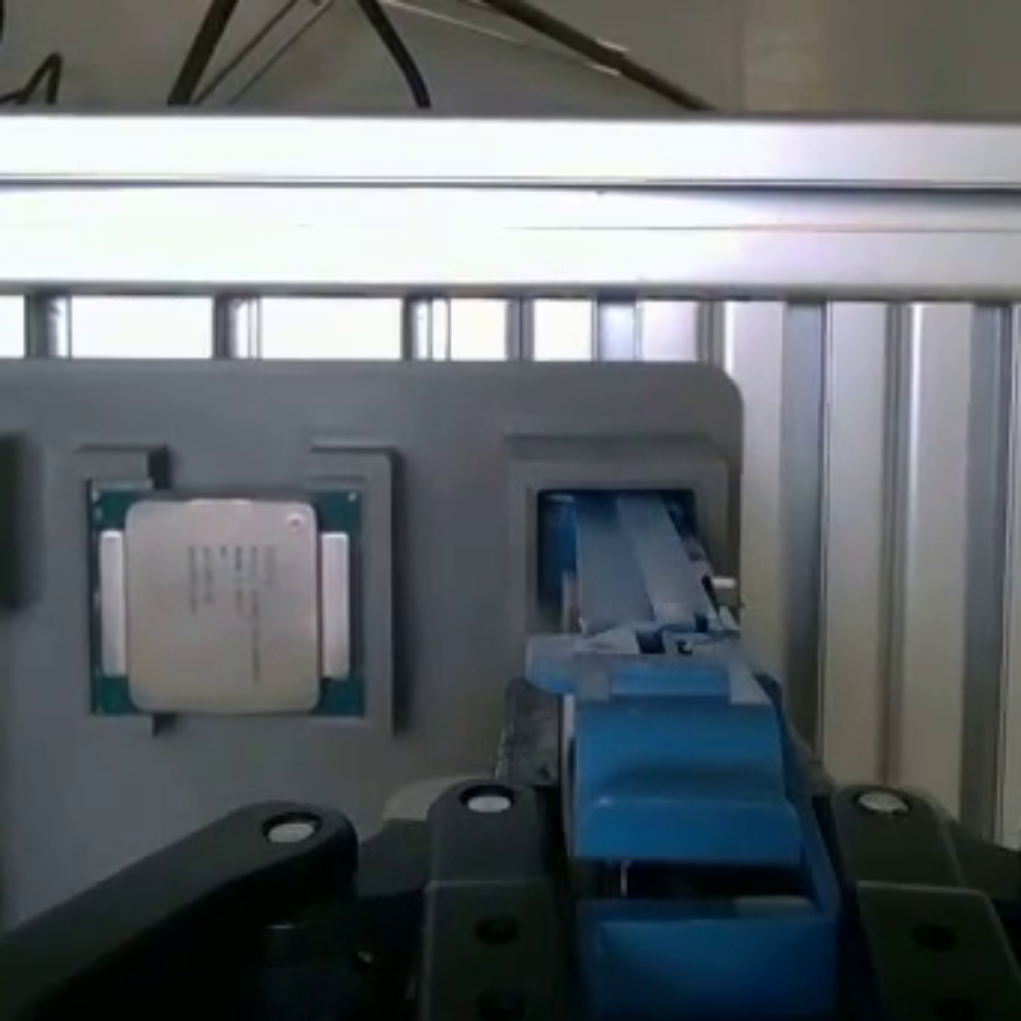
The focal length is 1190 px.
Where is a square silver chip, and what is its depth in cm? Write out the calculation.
Pixel: (222, 571)
Opposite edges: (222, 500), (222, 712)
Apparent span = 712 − 500 = 212 px
Physical span ≈ 4.2 cm
Depth = focal length × physical span ÷ apparent span = 1190 × 4.2 ÷ 212 = 23.6 cm
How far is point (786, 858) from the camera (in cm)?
10.5
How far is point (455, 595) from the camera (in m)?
0.243
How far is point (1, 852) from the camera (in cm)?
24.3
